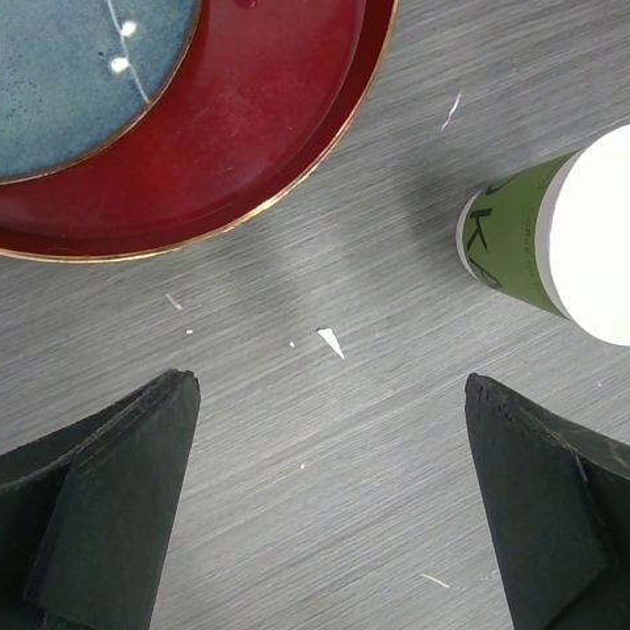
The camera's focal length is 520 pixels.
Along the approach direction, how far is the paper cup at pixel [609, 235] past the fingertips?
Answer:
2.8 in
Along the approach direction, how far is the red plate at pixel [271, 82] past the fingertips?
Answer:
7.0 in
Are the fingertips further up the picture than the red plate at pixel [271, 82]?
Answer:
no
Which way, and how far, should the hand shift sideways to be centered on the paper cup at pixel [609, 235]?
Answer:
right: 4.3 in
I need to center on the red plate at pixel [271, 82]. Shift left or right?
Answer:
left
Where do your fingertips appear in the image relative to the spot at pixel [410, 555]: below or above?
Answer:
above
